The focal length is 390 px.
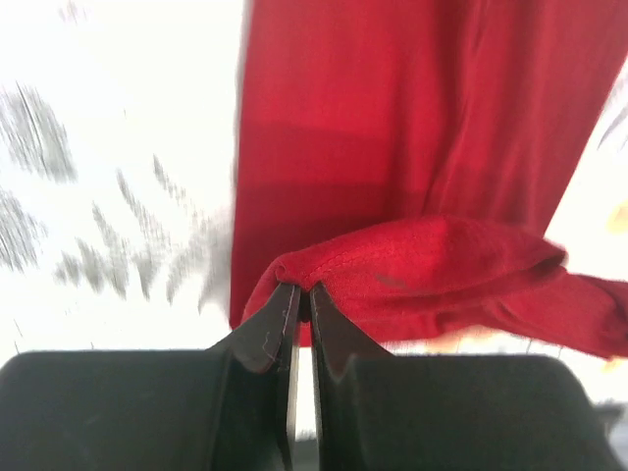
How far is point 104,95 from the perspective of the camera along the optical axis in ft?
0.546

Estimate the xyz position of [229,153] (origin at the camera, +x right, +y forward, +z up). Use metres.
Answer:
(-0.039, 0.194, 0.043)

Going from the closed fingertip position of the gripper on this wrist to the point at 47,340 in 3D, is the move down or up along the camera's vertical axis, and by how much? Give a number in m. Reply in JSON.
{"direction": "down", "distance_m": 0.039}

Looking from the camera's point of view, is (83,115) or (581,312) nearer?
(83,115)

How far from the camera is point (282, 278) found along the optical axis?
0.135 metres

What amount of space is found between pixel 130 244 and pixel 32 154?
0.060 metres

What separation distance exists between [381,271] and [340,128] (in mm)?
81

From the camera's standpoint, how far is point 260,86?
6.98 inches

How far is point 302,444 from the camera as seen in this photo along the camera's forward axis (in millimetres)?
105

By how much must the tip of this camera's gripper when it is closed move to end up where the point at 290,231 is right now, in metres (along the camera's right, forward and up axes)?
(-0.007, 0.068, 0.022)

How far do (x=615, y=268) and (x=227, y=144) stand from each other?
348 millimetres

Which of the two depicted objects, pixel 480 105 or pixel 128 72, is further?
pixel 480 105

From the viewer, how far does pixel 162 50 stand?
165mm

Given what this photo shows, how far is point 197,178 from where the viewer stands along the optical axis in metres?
0.195

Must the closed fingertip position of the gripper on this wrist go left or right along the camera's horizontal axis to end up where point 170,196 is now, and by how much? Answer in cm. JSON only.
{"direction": "left", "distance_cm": 6.8}

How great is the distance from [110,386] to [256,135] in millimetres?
169

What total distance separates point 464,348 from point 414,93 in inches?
8.40

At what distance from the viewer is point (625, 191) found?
0.288m

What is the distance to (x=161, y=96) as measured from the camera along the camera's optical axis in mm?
173

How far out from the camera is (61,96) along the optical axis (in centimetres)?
16.2

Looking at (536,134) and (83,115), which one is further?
(536,134)

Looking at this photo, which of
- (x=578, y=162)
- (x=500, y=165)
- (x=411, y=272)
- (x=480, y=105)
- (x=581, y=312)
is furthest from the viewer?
(x=578, y=162)

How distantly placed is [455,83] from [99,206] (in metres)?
0.192

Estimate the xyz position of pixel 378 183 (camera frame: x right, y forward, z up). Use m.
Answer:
(0.041, 0.218, 0.031)

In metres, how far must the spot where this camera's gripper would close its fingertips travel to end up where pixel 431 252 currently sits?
0.058

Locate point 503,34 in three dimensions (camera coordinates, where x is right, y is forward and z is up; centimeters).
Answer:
(10.2, 19.7, 10.6)

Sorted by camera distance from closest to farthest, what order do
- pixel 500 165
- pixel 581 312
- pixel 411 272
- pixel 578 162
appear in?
pixel 411 272 → pixel 581 312 → pixel 500 165 → pixel 578 162
